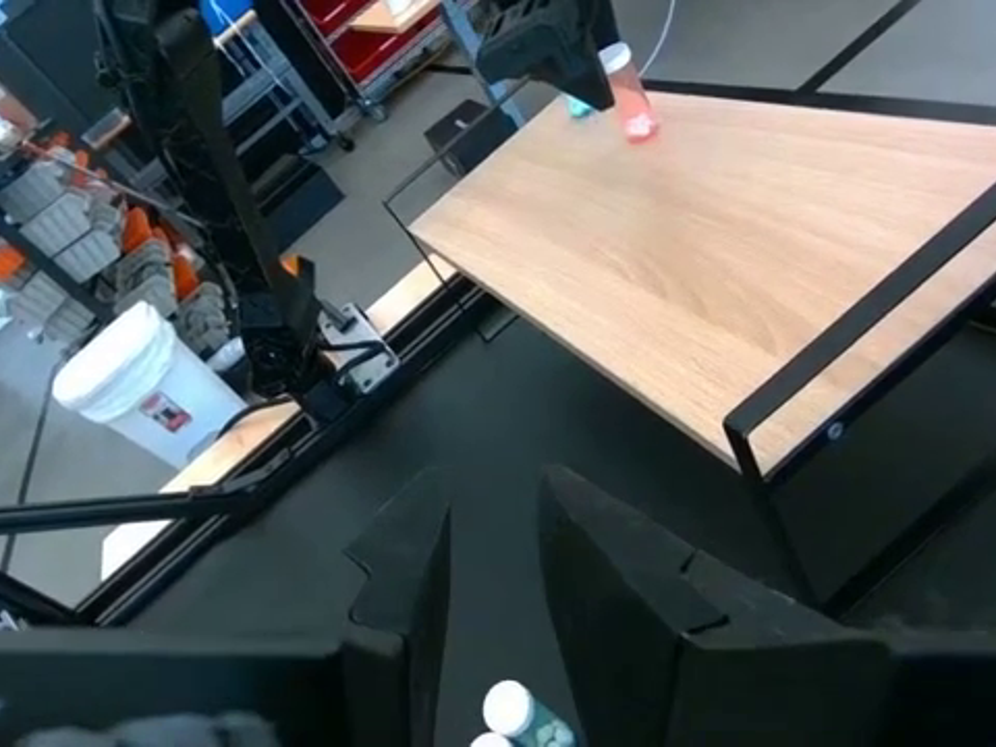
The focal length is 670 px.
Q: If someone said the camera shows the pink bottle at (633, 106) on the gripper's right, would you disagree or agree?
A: agree
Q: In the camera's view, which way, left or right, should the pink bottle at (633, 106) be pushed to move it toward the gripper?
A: left
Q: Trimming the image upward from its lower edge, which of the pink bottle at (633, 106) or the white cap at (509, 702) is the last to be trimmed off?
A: the pink bottle
